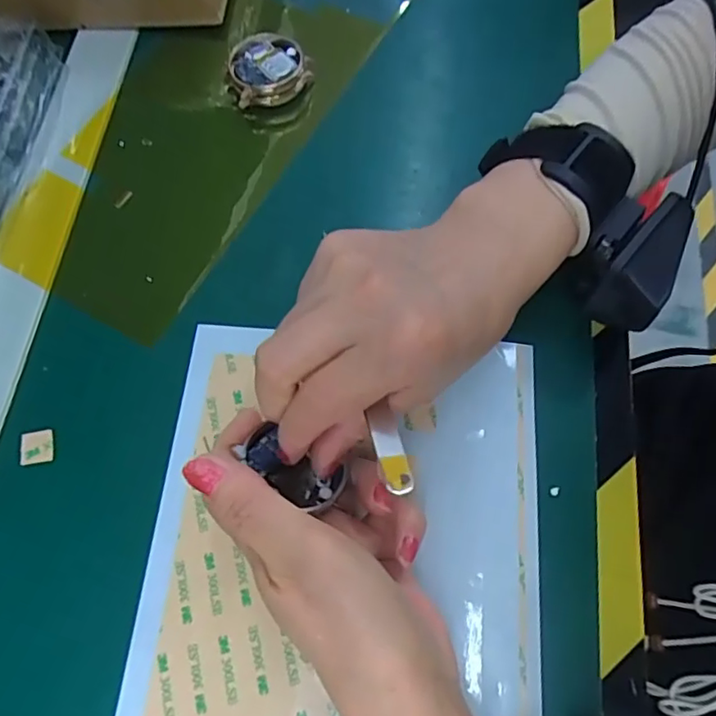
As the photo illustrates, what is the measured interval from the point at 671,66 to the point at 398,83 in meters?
0.15

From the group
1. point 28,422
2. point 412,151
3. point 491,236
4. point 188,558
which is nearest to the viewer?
point 491,236

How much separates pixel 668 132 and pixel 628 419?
13.1cm

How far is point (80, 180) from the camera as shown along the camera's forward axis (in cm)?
33.8

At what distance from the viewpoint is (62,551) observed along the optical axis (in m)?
0.28

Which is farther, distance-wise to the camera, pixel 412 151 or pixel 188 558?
pixel 412 151

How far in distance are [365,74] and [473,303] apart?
8.22 inches

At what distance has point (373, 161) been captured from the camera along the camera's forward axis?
333 millimetres

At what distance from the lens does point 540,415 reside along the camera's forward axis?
279 millimetres

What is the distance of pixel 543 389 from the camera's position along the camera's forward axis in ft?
0.93

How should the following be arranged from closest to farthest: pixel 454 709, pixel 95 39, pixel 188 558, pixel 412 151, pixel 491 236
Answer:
pixel 454 709, pixel 491 236, pixel 188 558, pixel 412 151, pixel 95 39

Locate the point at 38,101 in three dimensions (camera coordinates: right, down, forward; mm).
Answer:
(-189, -152, 347)

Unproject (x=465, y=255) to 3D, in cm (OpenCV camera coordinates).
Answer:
(4.2, -4.0, 22.8)

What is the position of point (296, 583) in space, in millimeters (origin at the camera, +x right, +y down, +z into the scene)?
(-19, 71, 183)

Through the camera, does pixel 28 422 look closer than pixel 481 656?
No

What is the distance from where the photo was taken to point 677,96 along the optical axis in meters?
0.26

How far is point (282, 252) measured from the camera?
31.9 cm

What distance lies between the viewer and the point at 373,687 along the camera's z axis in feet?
0.58

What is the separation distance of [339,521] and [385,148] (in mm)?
211

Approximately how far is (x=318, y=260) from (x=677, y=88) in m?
0.18

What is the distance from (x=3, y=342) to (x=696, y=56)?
35.6cm

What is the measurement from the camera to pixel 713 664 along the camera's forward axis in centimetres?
31.7

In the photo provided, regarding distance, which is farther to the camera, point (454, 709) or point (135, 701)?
point (135, 701)
